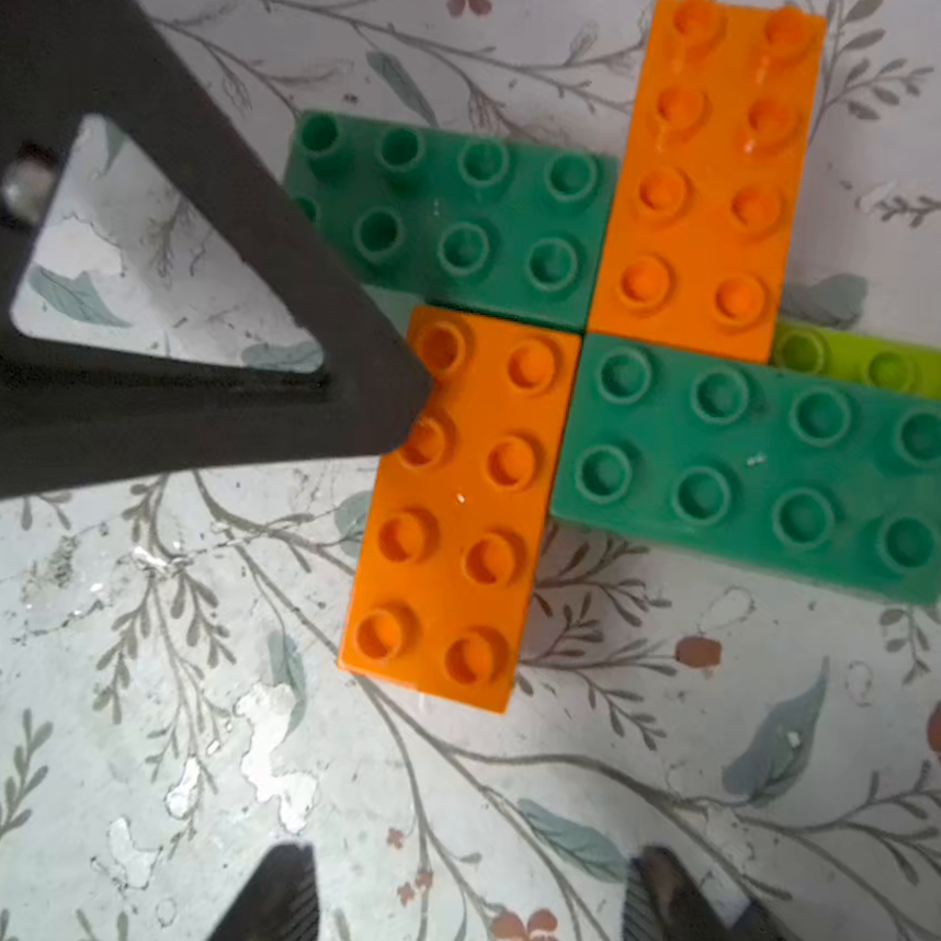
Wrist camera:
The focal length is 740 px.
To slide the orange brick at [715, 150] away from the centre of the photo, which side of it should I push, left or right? left
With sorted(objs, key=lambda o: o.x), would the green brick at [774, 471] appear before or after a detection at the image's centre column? after
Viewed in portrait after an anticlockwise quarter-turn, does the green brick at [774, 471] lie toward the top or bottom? top
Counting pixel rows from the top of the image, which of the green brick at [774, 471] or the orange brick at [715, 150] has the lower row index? the orange brick
